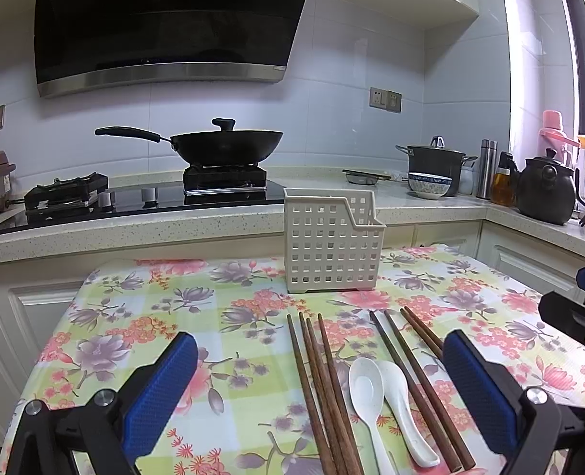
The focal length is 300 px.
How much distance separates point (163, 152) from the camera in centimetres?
97.4

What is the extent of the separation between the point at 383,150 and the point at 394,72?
387 mm

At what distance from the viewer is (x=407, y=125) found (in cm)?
127.2

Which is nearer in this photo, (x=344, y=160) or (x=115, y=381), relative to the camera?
(x=115, y=381)

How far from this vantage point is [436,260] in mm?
586

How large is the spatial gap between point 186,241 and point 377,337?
1.185ft

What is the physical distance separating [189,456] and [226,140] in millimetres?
617

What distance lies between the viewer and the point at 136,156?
37.03 inches

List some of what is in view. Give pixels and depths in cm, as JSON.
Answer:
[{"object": "floral-cloth tabletop", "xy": [139, 320], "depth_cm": 35.5}]

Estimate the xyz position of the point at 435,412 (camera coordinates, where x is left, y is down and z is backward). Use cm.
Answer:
(-12.9, 16.1, -21.5)

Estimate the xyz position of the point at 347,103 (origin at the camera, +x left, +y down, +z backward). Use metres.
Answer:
(-0.221, -0.569, -1.147)

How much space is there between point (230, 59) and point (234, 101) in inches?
7.13

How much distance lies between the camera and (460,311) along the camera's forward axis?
0.38 m

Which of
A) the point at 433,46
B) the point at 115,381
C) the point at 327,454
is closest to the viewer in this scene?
the point at 327,454

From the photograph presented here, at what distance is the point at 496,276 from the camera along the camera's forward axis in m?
0.50

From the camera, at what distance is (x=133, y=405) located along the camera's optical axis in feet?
0.22

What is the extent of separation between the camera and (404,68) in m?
1.17

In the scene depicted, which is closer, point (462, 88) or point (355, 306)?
point (355, 306)
